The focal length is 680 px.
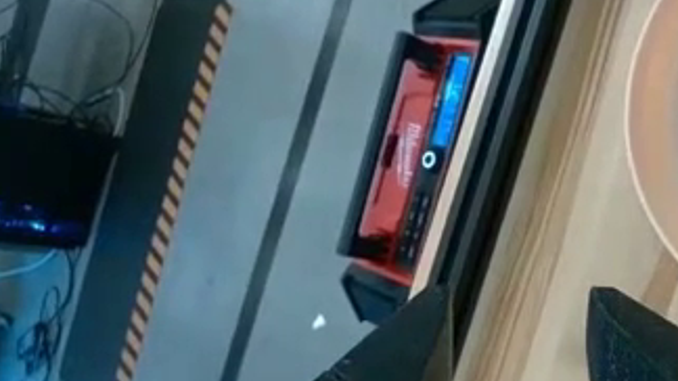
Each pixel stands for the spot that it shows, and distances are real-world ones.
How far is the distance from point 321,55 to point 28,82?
1.49m

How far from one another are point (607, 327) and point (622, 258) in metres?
0.22

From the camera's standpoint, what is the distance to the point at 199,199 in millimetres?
2250

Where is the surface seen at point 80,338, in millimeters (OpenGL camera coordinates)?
(-913, -537, -2656)

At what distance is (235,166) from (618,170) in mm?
1900

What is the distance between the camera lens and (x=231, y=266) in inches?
80.92

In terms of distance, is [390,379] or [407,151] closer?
[390,379]

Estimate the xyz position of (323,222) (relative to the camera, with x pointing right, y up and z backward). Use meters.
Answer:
(-0.031, -0.084, -1.783)

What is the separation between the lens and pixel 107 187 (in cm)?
271.9

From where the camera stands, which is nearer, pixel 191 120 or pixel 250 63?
pixel 250 63

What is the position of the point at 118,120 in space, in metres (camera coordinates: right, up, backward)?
(-0.806, 0.262, -2.746)

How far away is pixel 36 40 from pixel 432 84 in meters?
2.31

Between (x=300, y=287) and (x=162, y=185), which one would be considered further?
(x=162, y=185)

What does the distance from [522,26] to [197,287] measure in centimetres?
194.2

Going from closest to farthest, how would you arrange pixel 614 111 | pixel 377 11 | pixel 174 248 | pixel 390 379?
1. pixel 390 379
2. pixel 614 111
3. pixel 377 11
4. pixel 174 248

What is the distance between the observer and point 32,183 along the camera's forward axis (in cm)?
260.1

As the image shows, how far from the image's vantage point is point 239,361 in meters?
1.95

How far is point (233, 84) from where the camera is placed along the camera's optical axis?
7.346 ft

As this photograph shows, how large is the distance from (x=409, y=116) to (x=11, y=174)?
1945 mm

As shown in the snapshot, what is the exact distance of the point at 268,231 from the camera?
195.6cm

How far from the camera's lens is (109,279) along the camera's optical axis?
2578mm

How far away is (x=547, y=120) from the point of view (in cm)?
32.6

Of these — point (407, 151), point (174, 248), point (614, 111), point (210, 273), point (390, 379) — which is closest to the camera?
point (390, 379)
